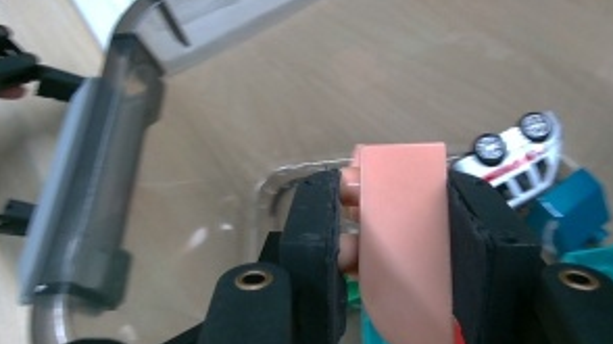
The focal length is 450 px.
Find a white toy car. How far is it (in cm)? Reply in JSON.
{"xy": [513, 159], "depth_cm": 22.6}
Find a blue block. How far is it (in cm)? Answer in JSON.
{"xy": [607, 259], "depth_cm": 22.1}
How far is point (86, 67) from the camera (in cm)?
33.4
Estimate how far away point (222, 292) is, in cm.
6.7
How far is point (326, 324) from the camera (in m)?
0.076
